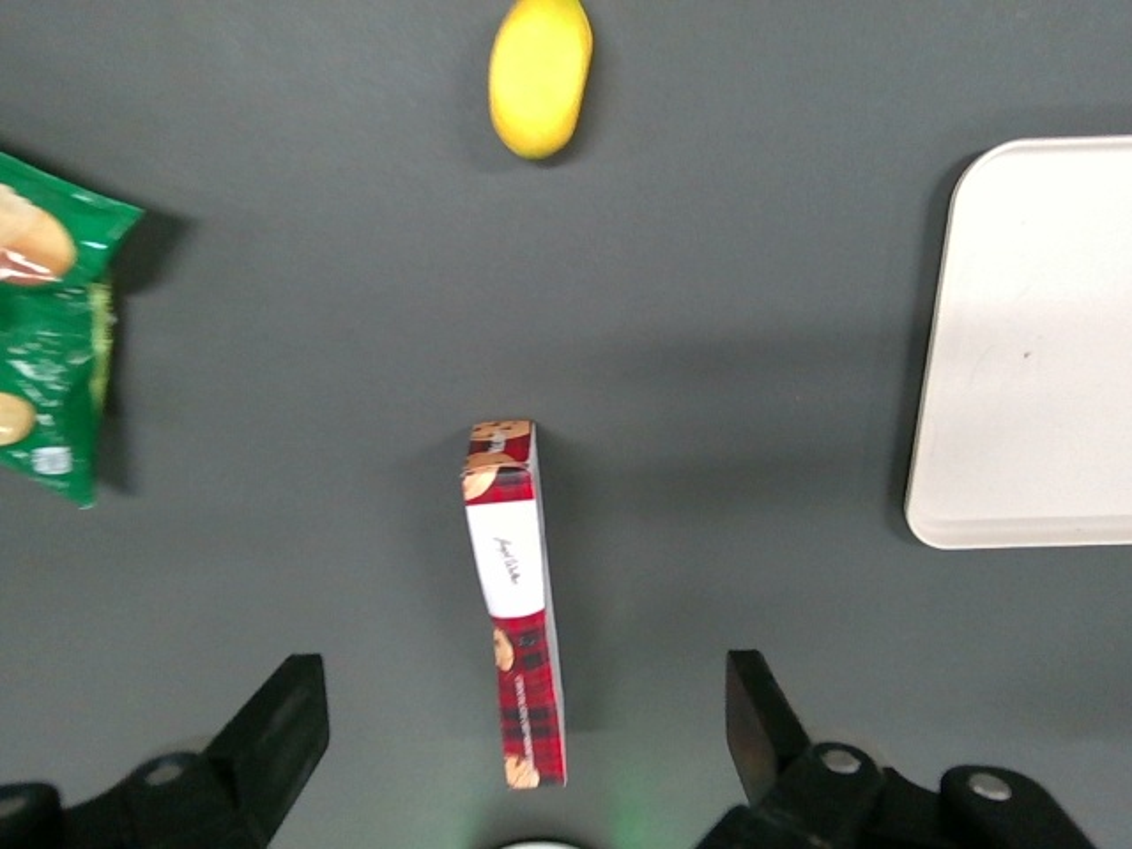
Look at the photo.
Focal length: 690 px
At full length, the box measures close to 237 millimetres.
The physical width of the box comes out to 38 millimetres.
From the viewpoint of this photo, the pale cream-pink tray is 424 millimetres away.
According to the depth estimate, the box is 389 millimetres from the camera.
